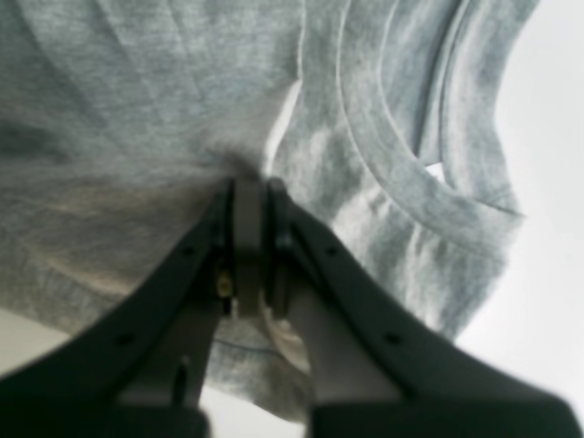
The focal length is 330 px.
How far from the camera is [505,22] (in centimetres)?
15.6

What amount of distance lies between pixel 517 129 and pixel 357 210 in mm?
93

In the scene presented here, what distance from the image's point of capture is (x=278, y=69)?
12.4 cm

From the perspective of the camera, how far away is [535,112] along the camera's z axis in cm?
16.6

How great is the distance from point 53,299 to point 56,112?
0.076 metres

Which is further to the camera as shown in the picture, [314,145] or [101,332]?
[314,145]

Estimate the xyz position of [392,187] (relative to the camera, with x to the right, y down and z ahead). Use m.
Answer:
(0.040, -0.013, 0.139)

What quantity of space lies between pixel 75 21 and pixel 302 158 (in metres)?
0.098

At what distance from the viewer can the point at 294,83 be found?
12.6 centimetres

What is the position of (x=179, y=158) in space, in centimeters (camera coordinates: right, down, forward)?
(-4.3, -2.3, 12.5)

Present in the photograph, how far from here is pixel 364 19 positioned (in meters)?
0.133

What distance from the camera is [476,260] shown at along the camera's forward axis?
148 millimetres

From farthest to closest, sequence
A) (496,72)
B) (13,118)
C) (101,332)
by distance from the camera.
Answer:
(496,72) > (13,118) > (101,332)

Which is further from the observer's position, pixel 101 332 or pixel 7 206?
pixel 7 206

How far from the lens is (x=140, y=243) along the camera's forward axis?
128mm

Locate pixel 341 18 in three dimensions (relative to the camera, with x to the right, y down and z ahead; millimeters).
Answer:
(18, -76, 128)

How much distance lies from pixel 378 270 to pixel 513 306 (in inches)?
3.42

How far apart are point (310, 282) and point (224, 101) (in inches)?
3.11

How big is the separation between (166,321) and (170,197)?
7.4 cm

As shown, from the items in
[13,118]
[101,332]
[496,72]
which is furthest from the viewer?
[496,72]

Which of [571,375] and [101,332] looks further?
[571,375]

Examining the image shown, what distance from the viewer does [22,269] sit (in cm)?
12.5

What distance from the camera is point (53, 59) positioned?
11.5 cm
